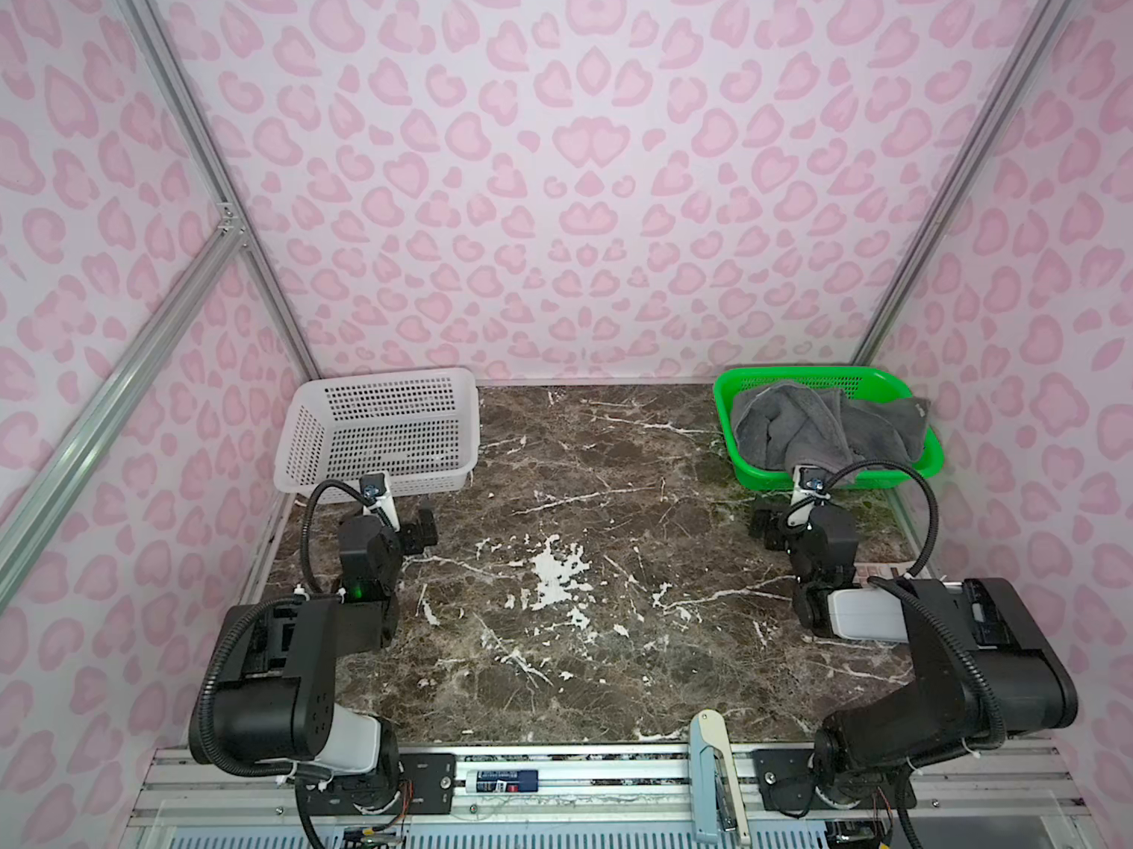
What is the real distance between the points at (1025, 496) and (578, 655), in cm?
70.9
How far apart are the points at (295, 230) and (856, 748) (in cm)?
113.0
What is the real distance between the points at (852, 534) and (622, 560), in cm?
37.4
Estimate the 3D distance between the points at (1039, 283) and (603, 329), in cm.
69.5
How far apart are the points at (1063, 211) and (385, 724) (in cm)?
110.8
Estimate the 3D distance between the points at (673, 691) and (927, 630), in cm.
42.7
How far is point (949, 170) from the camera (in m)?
0.912
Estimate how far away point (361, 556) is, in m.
0.696
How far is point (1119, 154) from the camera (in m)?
0.678
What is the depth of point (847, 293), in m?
1.098
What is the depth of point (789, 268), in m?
1.062
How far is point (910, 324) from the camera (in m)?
1.074
